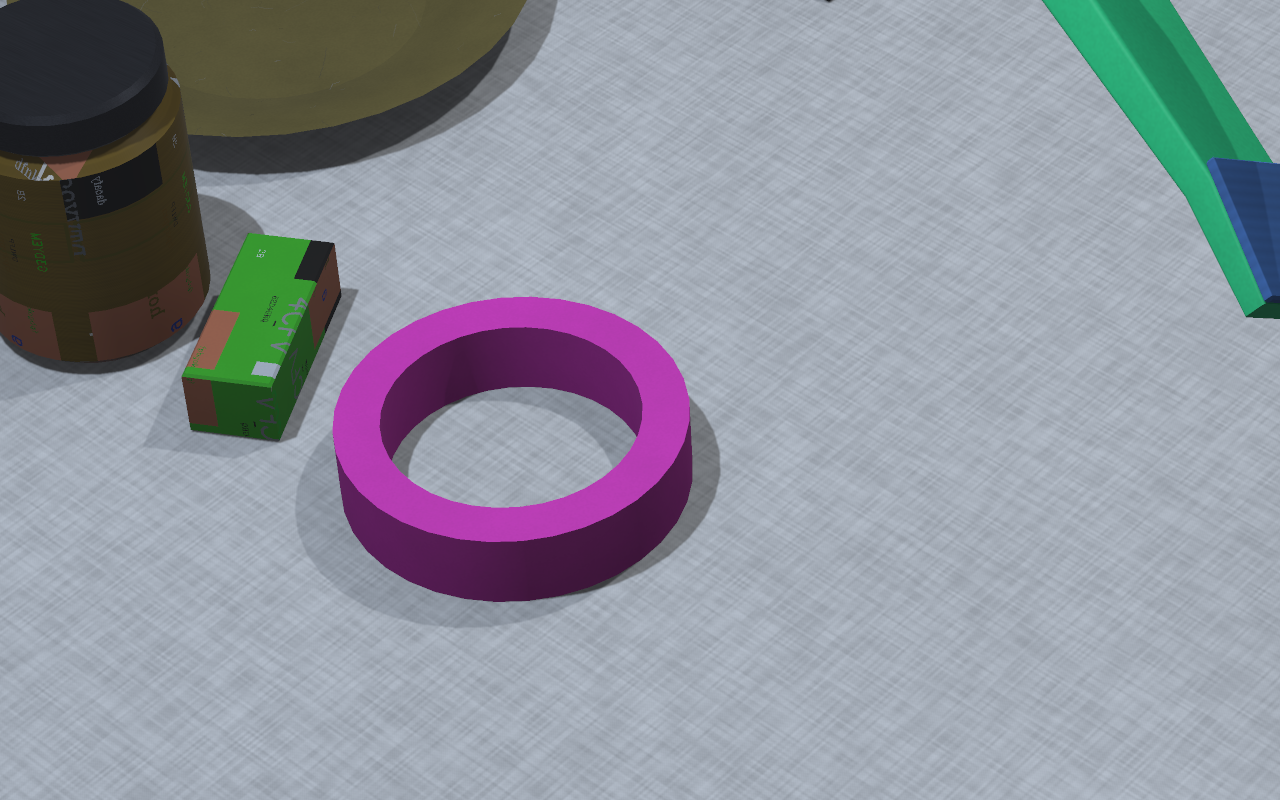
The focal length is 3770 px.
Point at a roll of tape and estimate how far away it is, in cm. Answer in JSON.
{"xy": [528, 535], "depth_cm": 105.0}
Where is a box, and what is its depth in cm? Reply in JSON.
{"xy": [262, 337], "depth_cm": 111.7}
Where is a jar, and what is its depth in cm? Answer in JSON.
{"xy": [94, 184], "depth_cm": 109.4}
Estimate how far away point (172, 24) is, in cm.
126.4
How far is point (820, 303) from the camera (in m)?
1.152
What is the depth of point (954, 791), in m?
1.006
